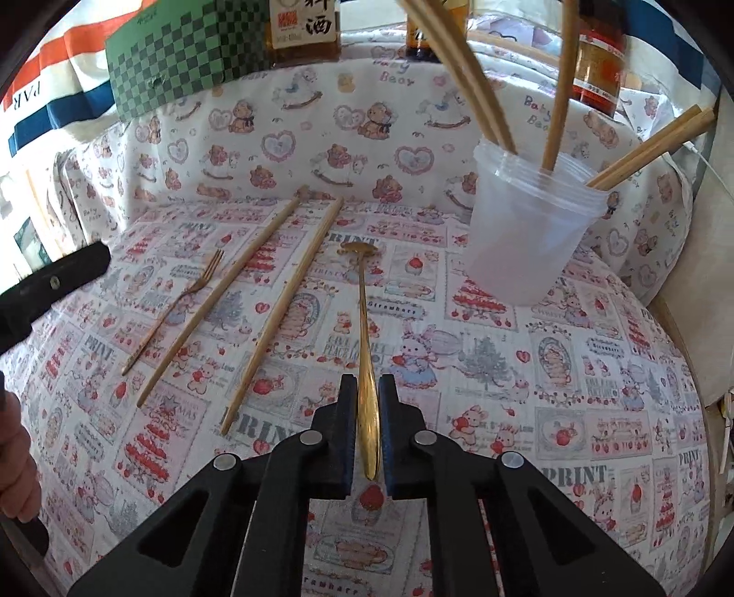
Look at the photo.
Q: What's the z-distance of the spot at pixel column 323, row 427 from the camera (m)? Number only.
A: 0.085
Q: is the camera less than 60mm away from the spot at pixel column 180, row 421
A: No
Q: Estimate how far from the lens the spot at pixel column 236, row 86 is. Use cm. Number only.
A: 18.3
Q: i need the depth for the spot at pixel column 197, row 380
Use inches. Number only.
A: 5.7
